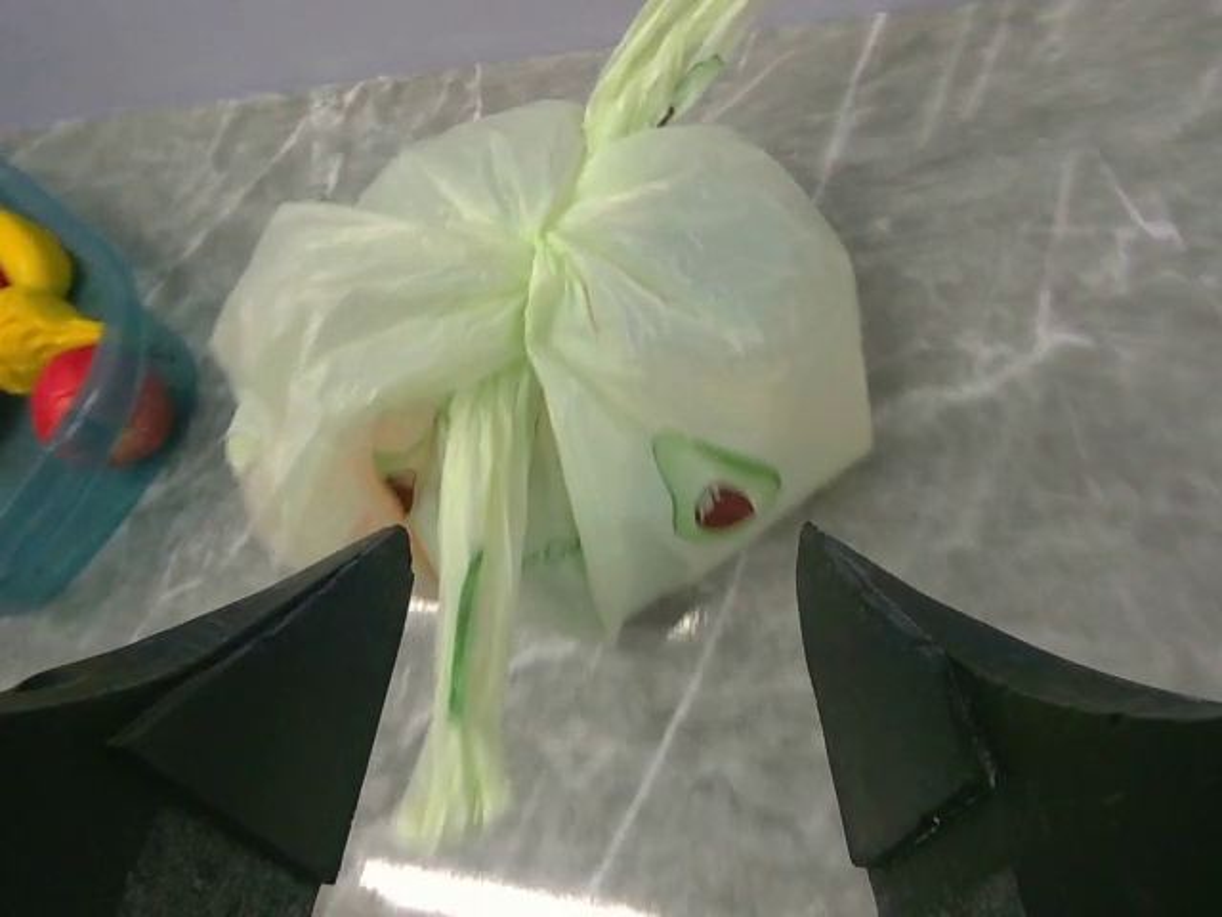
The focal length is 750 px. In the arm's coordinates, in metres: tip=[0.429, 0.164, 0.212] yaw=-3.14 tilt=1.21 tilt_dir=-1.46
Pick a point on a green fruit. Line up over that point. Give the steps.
Green fruit: at (722, 488)
Going straight down, the gripper lands at: (744, 632)
Offset right in the picture ≈ 0.006 m (measured parallel to the ground, though from here the point appears left of the landing spot)
Offset up in the picture ≈ 0.043 m
Picture right, in the arm's axes = (cos(yaw), sin(yaw)) = (cos(-3.14), sin(-3.14)) = (-1.000, -0.002)
Picture up, in the arm's axes = (-sin(yaw), cos(yaw)) = (0.002, -1.000)
Move = offset right × picture right + offset up × picture up = 0.006 × (-1.000, -0.002) + 0.043 × (0.002, -1.000) = (-0.006, -0.043) m
Target = tip + move = (0.429, 0.164) + (-0.006, -0.043) = (0.423, 0.121) m
Distance to move = √((-0.006)² + (-0.043)²) = 0.043 m
Lined up before moving (within 0.02 m)? 0.043 ≥ 0.02, so no
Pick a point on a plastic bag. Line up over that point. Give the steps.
Plastic bag: at (575, 325)
Going straight down, the gripper lands at: (744, 632)
Offset right in the picture ≈ -0.035 m
Offset up in the picture ≈ 0.092 m
Picture right, in the arm's axes = (cos(yaw), sin(yaw)) = (cos(-3.14), sin(-3.14)) = (-1.000, -0.002)
Picture up, in the arm's axes = (-sin(yaw), cos(yaw)) = (0.002, -1.000)
Move = offset right × picture right + offset up × picture up = -0.035 × (-1.000, -0.002) + 0.092 × (0.002, -1.000) = (0.035, -0.092) m
Target = tip + move = (0.429, 0.164) + (0.035, -0.092) = (0.464, 0.072) m
Distance to move = √(0.035² + (-0.092)²) = 0.098 m
Lined up before moving (within 0.02 m)? 0.098 ≥ 0.02, so no
